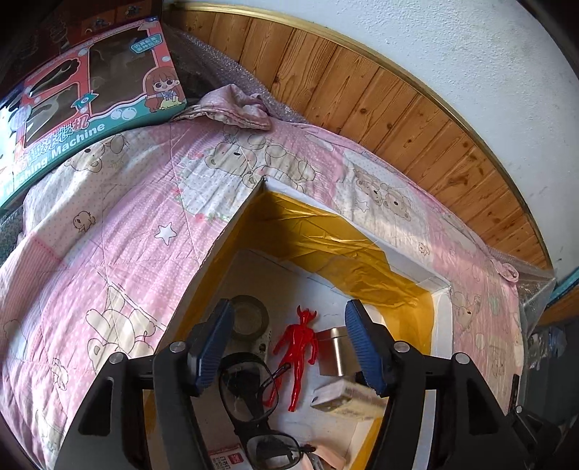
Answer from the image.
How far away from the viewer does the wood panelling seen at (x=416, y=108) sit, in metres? Depth: 0.340 metres.
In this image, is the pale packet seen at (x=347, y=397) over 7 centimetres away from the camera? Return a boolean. True
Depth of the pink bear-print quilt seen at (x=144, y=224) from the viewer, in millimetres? Its depth is about 234 millimetres.
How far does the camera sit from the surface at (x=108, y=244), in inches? Roughly 8.0 inches from the viewpoint.
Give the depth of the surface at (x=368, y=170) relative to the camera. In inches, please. Maybe 17.7 inches.
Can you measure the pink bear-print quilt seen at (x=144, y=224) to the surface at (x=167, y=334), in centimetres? About 19.3 centimetres.
